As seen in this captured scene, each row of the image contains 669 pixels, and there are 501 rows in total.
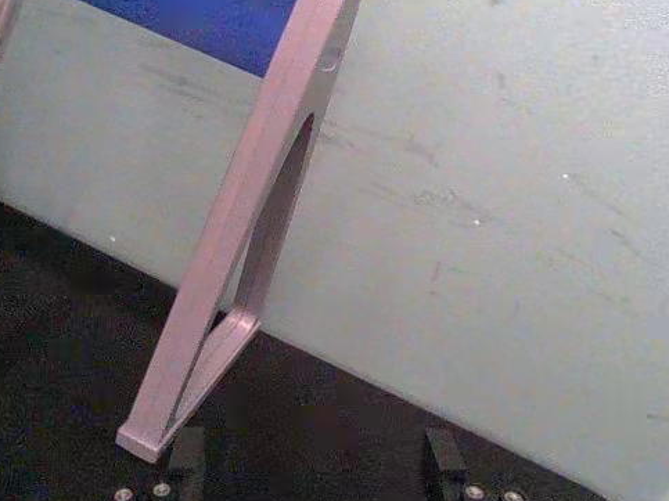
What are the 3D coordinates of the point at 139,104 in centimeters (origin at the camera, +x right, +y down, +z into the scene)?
(-15.2, -11.4, 41.7)

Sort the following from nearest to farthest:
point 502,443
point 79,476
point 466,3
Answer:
point 79,476 < point 466,3 < point 502,443

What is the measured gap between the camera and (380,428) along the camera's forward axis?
1.296 feet

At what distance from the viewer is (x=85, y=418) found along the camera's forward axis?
29.2cm

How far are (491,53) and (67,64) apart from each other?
316 millimetres

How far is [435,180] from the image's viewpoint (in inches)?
15.44

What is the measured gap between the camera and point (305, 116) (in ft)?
0.907

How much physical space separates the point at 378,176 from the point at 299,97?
15.1 centimetres

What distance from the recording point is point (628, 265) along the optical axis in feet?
1.266

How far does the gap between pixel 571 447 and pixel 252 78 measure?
0.372 m

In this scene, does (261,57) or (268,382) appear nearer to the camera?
(261,57)

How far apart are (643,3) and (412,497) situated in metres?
0.329

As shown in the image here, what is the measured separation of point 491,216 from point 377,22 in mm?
152

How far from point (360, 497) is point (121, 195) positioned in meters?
0.299

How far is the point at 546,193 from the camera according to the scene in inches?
15.01

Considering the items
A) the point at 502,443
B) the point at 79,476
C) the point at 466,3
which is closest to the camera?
the point at 79,476

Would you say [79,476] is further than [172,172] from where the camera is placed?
No

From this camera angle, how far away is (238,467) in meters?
0.309

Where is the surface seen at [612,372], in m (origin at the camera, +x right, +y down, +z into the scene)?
(0.202, 0.090, 0.410)

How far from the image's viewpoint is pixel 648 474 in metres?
0.428

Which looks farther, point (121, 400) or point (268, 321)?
point (268, 321)

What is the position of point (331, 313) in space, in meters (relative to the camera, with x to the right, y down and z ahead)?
(-0.003, 0.051, 0.436)

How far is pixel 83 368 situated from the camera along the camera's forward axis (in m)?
0.326
